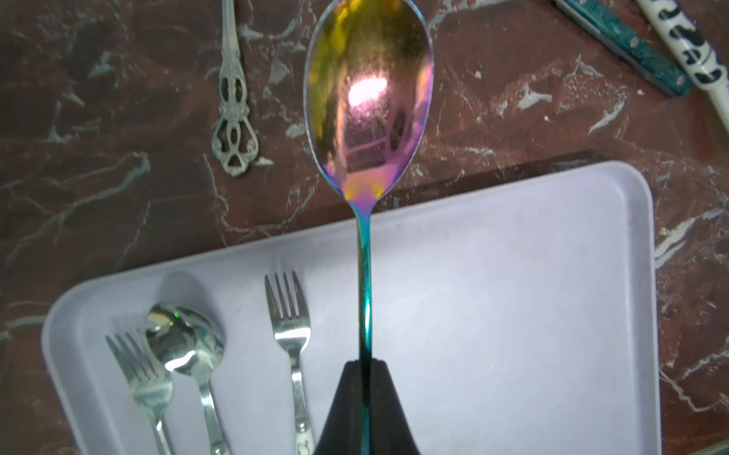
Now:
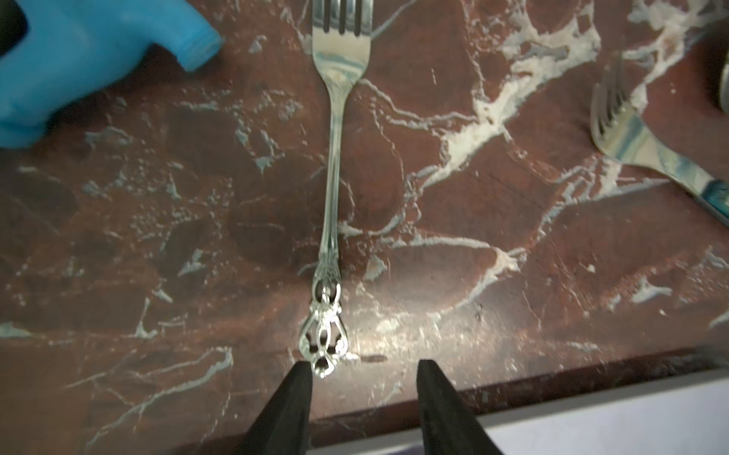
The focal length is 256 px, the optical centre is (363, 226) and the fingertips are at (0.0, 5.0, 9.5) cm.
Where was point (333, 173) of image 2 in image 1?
out of view
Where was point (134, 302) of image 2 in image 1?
[45, 106]
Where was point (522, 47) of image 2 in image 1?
out of view
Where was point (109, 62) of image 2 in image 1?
out of view
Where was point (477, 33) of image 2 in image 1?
out of view
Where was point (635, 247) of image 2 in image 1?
[515, 54]
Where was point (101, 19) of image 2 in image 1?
out of view
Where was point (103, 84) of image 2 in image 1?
out of view
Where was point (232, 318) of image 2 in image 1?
[145, 122]
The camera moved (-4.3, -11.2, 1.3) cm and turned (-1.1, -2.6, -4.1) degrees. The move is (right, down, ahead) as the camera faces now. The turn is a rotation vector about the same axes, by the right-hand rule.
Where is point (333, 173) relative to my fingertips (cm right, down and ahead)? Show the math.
Match in image 1: out of view, so can't triangulate
Estimated depth ≈ 12.5 cm
Right of the camera ≈ -1.5 cm
Down from the camera ≈ -2.4 cm
Offset = (right, down, depth) - fingertips = (-1.5, -2.4, 12.5) - (0.0, 5.0, 9.5) = (-1.5, -7.4, 3.0) cm
If I closed now, would that point be between the fingertips? no
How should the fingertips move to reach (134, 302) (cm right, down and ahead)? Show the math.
Match in image 1: (45, 106)
Lens distortion: small
Without the rotation = (45, 106) rotated by (1.1, 2.6, 4.1) degrees = (79, 85)
Parallax in y = 85 - 302 = -217 px
Pixels from centre = 85 - 226 = -141 px
Depth = (focal length · move down - pixels from centre · move ahead) / parallax = (256 · (-11.2) - (-141) · 1.3) / (-217) = (-2867.2 - (-183.3)) / (-217) = -2683.9 / (-217) = 12.4 cm
Right of the camera ≈ -11.2 cm
Down from the camera ≈ 3.5 cm
Offset = (right, down, depth) - fingertips = (-11.2, 3.5, 12.4) - (0.0, 5.0, 9.5) = (-11.2, -1.5, 2.9) cm
If I closed now, would that point be between the fingertips? no
